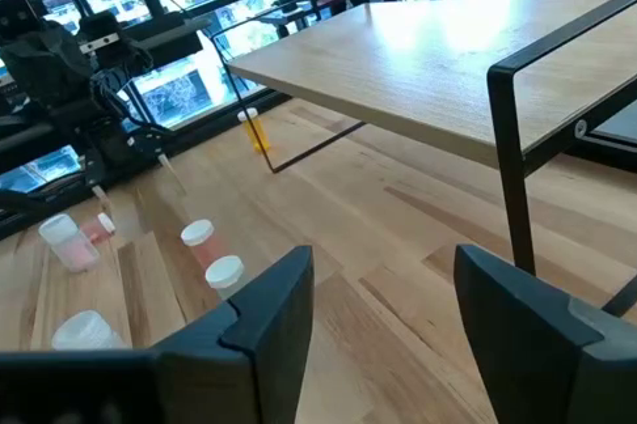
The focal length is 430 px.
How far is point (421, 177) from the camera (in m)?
0.440
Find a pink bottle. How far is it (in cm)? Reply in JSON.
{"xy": [201, 240], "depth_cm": 34.7}
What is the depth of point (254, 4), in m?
3.615
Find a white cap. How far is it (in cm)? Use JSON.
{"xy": [224, 272], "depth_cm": 29.3}
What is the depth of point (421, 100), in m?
0.226
